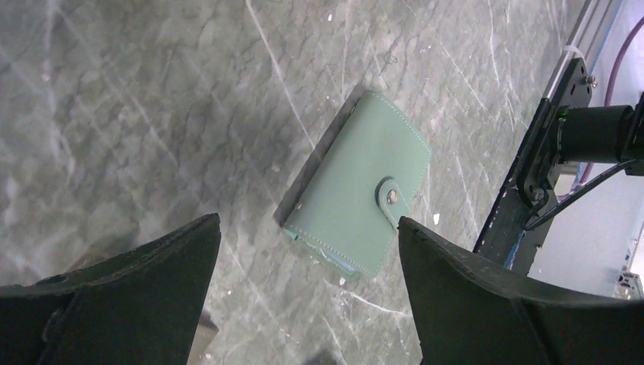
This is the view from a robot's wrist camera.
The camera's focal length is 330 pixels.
Q1. Which is closer to where the photo was taken from, the surface at <453, 181> or the surface at <619, 197>?
A1. the surface at <453, 181>

Q2. what depth is the surface at <157, 57> at
A2. 15.1 centimeters

Q3. Is the surface at <146, 344> farther from the camera than the surface at <156, 147>, or is it the other way around?
A3. the surface at <156, 147>

Q4. Compute the norm of the vector from the surface at <623, 203> to the surface at <453, 181>.
A4. 54.3 centimeters

Q5. What's the distance to the surface at <489, 109> from the camera position?
A5. 31.4 centimeters

Q6. Say the depth of the surface at <623, 203>.
A6. 60.3 centimeters

